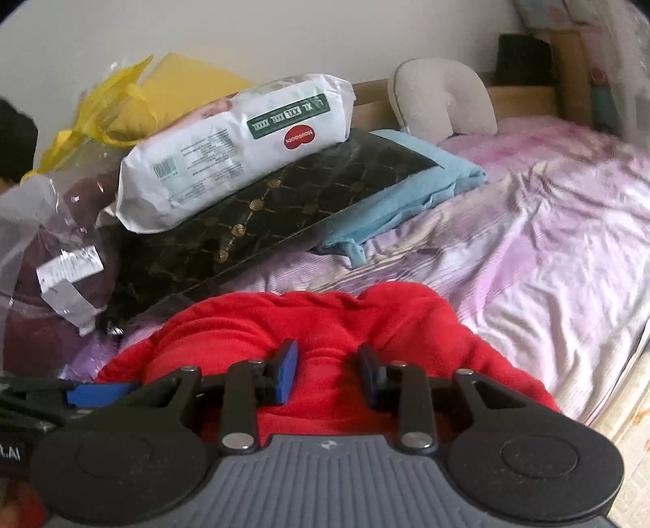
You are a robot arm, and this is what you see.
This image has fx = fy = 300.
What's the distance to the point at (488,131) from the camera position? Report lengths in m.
approximately 0.788 metres
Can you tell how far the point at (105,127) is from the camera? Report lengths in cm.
approximately 41.3 centimetres
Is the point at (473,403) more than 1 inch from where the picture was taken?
yes
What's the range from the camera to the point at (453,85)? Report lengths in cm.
approximately 74.1 centimetres
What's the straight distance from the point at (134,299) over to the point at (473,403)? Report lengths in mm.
approximately 453 millimetres
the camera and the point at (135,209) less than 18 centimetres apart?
no
